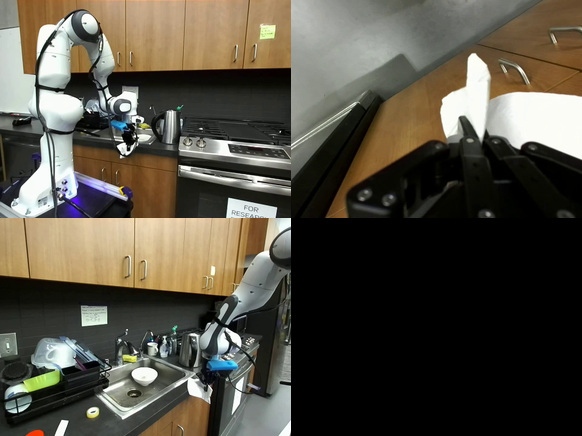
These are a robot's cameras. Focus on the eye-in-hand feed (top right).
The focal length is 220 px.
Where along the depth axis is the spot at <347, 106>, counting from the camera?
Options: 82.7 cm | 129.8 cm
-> 82.7 cm
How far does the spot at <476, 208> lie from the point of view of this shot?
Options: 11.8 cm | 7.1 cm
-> 7.1 cm
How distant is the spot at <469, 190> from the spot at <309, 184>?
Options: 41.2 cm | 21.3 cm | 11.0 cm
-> 41.2 cm
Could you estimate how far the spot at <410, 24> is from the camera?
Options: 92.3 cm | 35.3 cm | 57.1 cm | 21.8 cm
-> 92.3 cm
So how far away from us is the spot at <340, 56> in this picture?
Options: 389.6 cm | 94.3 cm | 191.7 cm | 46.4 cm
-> 94.3 cm
